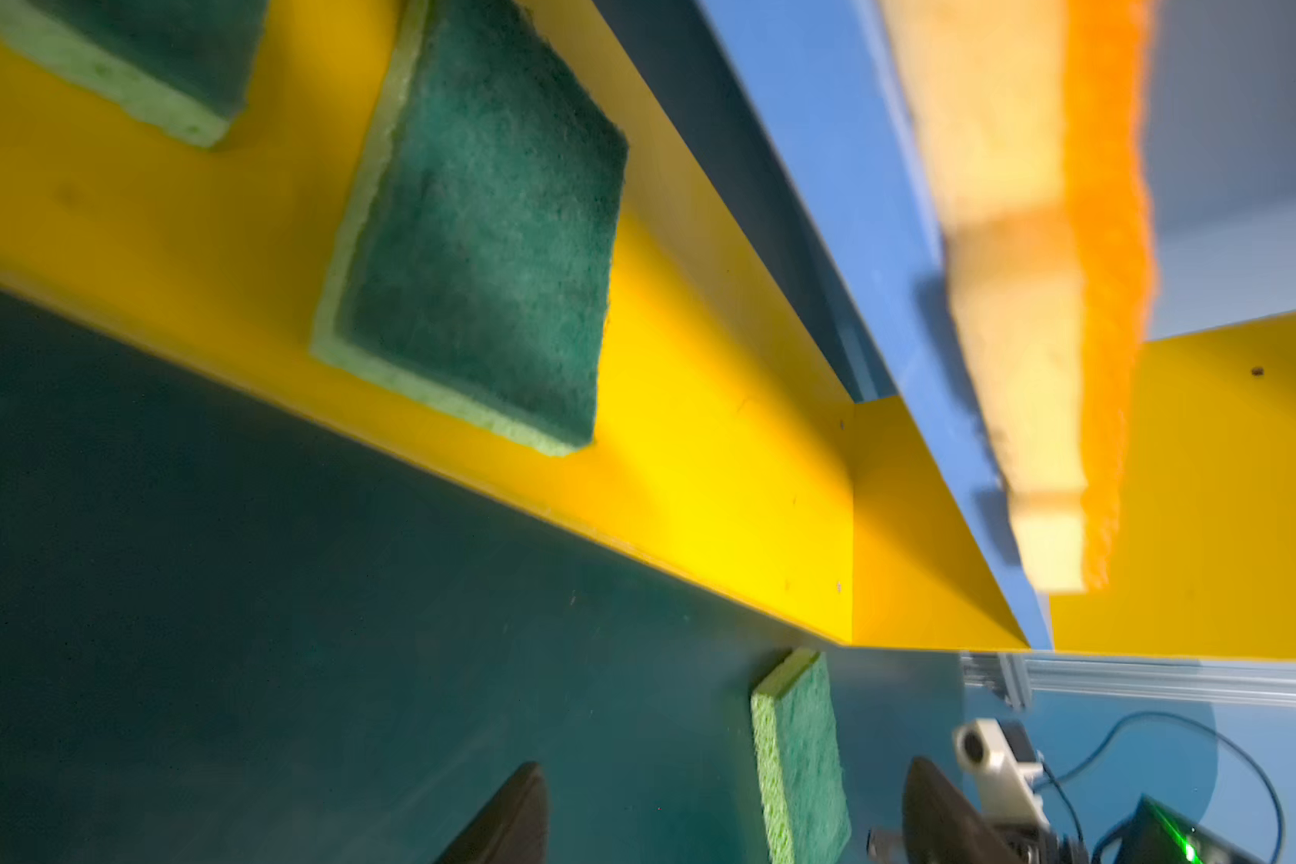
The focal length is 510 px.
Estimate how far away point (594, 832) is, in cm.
18.8
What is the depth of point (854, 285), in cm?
7.0
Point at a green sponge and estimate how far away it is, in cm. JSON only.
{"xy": [461, 312], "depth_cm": 12.8}
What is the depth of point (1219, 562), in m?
0.301
